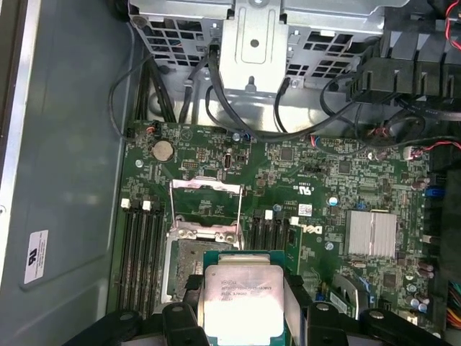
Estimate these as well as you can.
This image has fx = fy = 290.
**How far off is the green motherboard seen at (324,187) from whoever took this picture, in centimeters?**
28.2 cm

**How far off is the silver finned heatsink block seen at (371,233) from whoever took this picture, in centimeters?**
26.8 cm

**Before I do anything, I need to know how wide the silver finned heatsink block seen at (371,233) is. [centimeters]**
4.6 cm

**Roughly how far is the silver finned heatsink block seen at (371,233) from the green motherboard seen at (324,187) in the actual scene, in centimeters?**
6.0 cm

